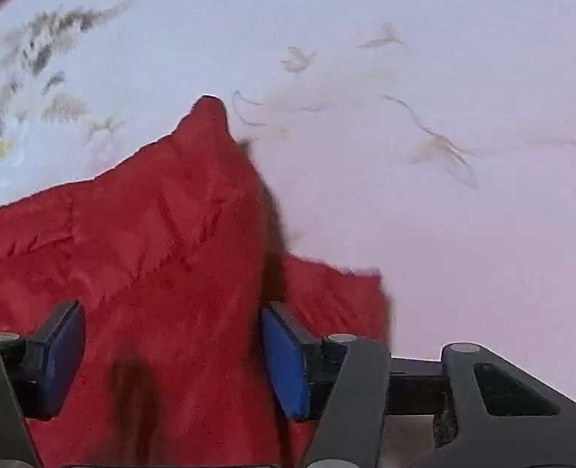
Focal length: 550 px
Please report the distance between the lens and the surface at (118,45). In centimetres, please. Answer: 38.3 cm.
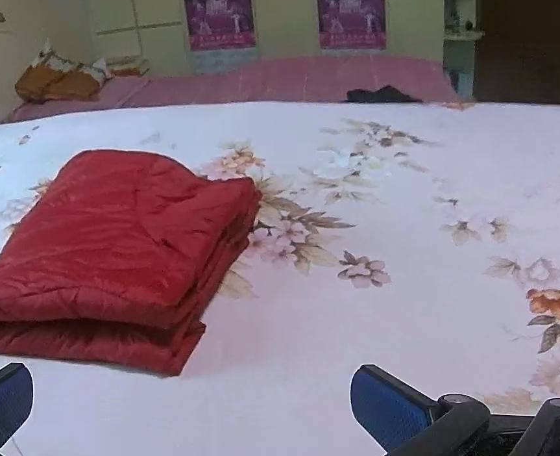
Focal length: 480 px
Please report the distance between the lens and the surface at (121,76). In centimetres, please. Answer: 223.3 cm.
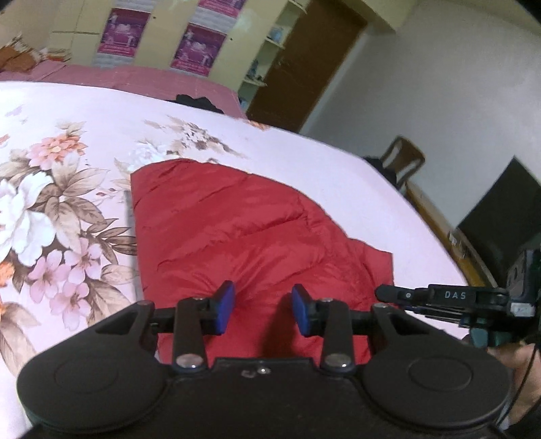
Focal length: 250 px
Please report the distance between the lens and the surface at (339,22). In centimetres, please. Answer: 214.3 cm.
